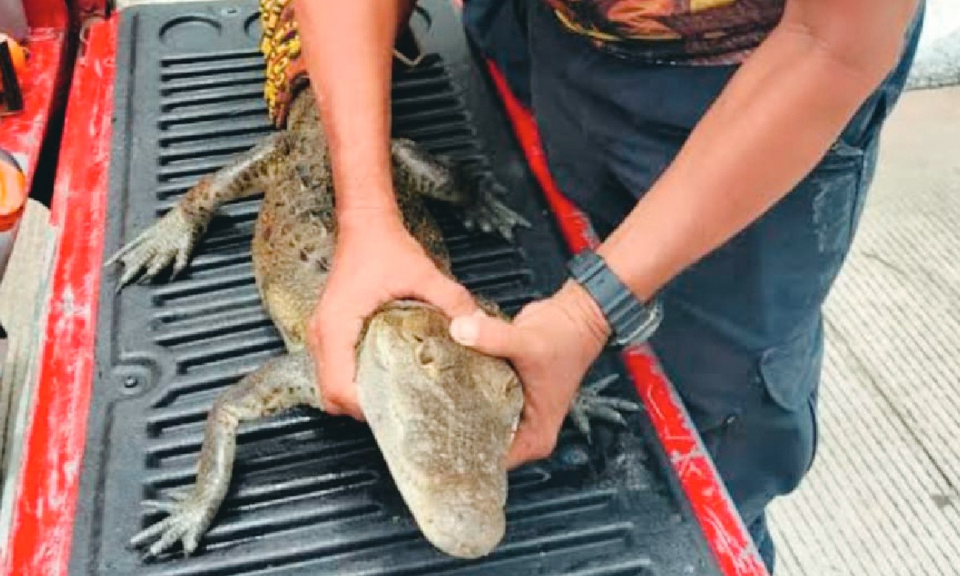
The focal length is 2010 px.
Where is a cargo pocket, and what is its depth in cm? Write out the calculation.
Location: (794, 400)
Endpoints: (792, 489), (794, 339)
Size in pixels = √((794 - 792)² + (489 - 339)²) = 150 px
Actual size ≈ 18.0 cm
Distance = focal length · actual size / size in pixels = 2010 · 18.0 / 150 = 241.2 cm
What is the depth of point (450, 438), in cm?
190.7
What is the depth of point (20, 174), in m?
2.47
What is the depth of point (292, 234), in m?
2.44
